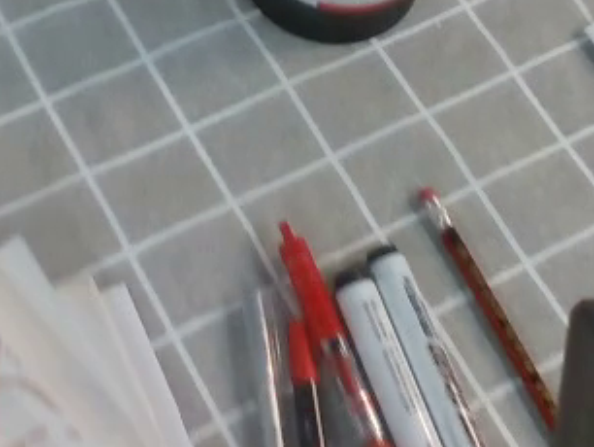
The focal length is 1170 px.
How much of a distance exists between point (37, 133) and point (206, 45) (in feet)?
0.278

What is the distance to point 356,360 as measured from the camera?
46.1cm

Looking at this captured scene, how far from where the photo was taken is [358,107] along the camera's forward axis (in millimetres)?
512

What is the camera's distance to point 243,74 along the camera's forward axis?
0.510m

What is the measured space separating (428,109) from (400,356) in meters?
0.117

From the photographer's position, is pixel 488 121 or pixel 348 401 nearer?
pixel 348 401

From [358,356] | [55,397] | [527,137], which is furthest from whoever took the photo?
[527,137]

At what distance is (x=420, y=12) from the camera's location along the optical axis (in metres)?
0.535

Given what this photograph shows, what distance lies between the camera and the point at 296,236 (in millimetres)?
479

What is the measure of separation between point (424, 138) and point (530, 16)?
0.084 meters

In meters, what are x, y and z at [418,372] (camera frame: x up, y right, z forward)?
(-0.056, 0.046, 0.458)

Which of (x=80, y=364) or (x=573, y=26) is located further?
(x=573, y=26)

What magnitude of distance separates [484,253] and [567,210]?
0.043 m

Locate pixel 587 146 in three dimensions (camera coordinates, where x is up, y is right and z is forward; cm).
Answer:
(3.4, 12.5, 52.0)

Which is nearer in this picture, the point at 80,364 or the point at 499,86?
the point at 80,364

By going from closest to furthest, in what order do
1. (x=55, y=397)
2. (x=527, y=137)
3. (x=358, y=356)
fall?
(x=55, y=397) → (x=358, y=356) → (x=527, y=137)

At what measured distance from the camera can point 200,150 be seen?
494 mm

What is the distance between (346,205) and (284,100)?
0.055 metres

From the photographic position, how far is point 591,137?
52.2 cm

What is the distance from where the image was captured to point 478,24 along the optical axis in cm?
53.7

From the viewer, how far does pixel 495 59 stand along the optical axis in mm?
531

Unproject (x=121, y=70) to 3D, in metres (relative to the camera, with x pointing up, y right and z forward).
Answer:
(0.066, -0.076, 0.503)

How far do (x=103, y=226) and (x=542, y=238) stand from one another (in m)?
0.182
